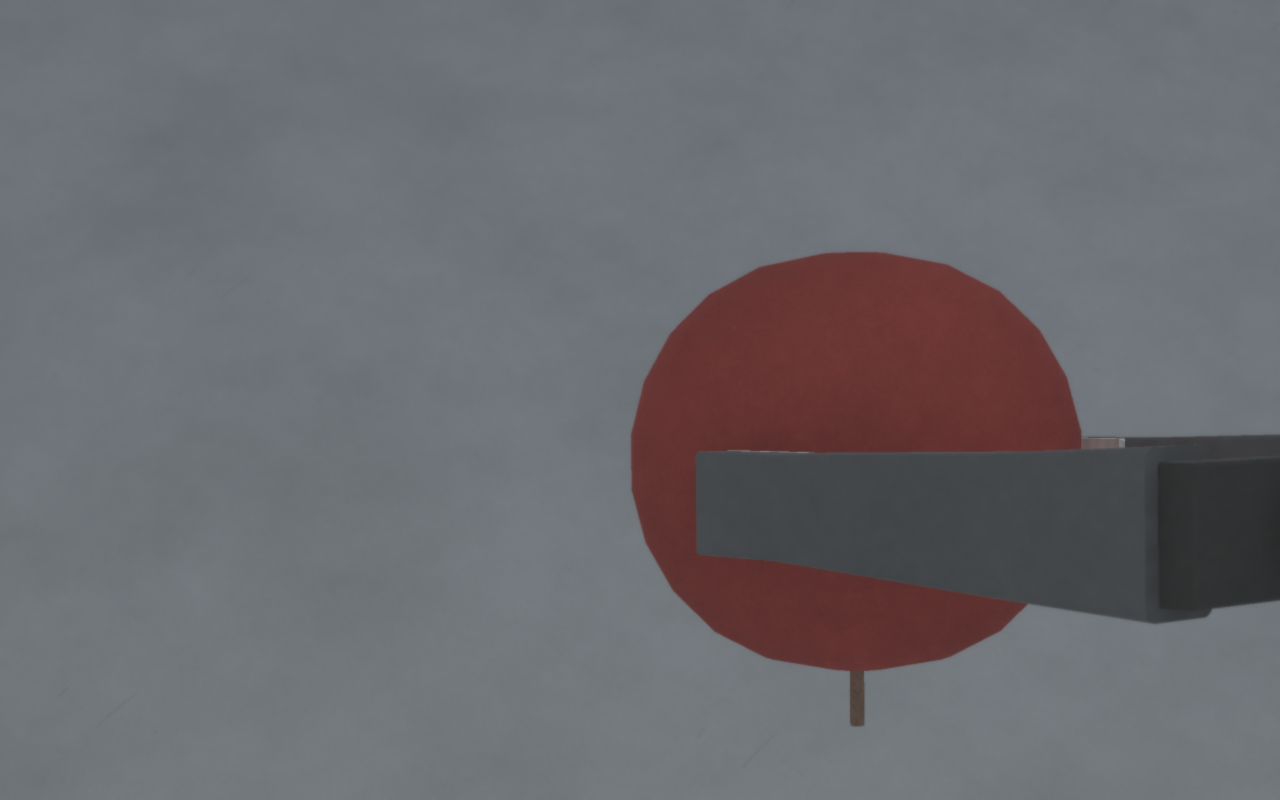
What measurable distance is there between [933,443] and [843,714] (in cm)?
33.0

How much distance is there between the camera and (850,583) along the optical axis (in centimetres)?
42.0

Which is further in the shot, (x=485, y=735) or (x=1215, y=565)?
(x=485, y=735)

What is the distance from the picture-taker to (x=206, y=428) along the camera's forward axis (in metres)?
0.816

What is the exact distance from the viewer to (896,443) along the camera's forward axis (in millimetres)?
415

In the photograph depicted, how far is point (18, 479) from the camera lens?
0.799 m

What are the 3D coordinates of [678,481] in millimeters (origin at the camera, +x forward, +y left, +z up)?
(431, -6, -13)

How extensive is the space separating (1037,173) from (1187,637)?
0.705 feet

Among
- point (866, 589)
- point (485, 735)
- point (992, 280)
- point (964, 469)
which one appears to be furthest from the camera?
point (992, 280)

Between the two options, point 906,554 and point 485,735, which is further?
point 485,735

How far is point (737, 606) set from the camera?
1.417 feet

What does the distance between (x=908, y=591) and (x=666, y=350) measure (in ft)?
0.199

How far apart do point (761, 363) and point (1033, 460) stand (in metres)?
0.087

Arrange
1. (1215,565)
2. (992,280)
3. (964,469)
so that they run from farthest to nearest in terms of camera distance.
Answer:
(992,280)
(964,469)
(1215,565)

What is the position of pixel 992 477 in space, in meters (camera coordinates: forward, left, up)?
(0.350, -0.047, -0.010)

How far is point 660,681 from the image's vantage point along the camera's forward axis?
74.3 centimetres

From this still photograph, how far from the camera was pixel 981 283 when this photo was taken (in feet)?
1.459

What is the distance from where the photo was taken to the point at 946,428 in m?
0.417

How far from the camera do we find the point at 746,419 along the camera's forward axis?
1.383ft

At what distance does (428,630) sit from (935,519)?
0.411m

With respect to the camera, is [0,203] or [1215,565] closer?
[1215,565]

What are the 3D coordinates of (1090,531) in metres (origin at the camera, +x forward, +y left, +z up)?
(0.336, -0.058, -0.017)

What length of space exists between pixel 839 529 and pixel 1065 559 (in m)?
0.050
